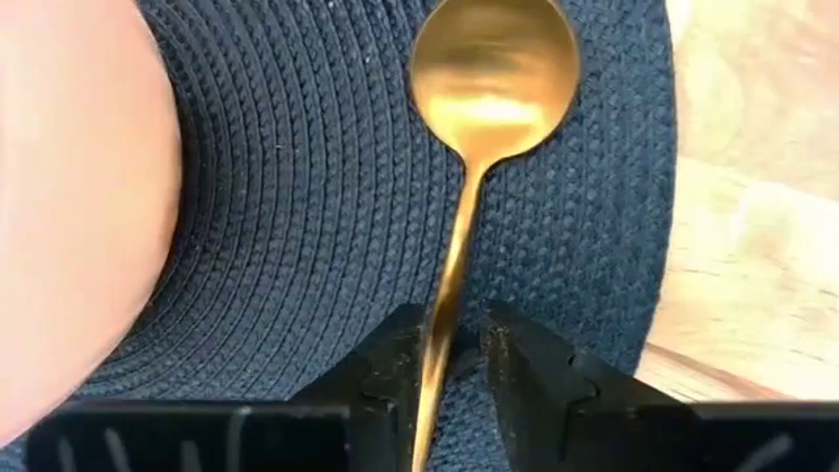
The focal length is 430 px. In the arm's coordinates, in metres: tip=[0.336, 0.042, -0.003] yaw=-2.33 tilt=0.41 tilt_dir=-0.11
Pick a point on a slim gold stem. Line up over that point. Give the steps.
Slim gold stem: at (441, 329)
Spot straight below the gripper: (461, 306)
Gap right in the picture ≈ -0.005 m
Gap up in the picture ≈ -0.006 m
Picture right, in the arm's axes = (cos(yaw), sin(yaw)) = (cos(-2.33), sin(-2.33)) = (-0.688, -0.725)
Picture up, in the arm's axes = (-sin(yaw), cos(yaw)) = (0.725, -0.688)
Move = gap right * picture right + gap up * picture up = -0.005 * (-0.688, -0.725) + (-0.006) * (0.725, -0.688) = (-0.001, 0.008) m
Goal = tip + move = (0.336, 0.042) + (-0.001, 0.008) = (0.335, 0.050) m
Distance to move = sqrt((-0.001)^2 + 0.008^2) = 0.008 m
Already lined up (within 0.02 m)? 0.008 < 0.02, so yes
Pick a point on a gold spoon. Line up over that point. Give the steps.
Gold spoon: at (496, 57)
Spot straight below the gripper: (461, 306)
Gap right in the picture ≈ 0.009 m
Gap up in the picture ≈ 0.065 m
Picture right, in the arm's axes = (cos(yaw), sin(yaw)) = (cos(-2.33), sin(-2.33)) = (-0.688, -0.725)
Picture up, in the arm's axes = (-sin(yaw), cos(yaw)) = (0.725, -0.688)
Move = gap right * picture right + gap up * picture up = 0.009 * (-0.688, -0.725) + 0.065 * (0.725, -0.688) = (0.041, -0.051) m
Goal = tip + move = (0.336, 0.042) + (0.041, -0.051) = (0.377, -0.009) m
Distance to move = sqrt(0.041^2 + (-0.051)^2) = 0.065 m
Already lined up (within 0.02 m)? 0.065 >= 0.02, so no
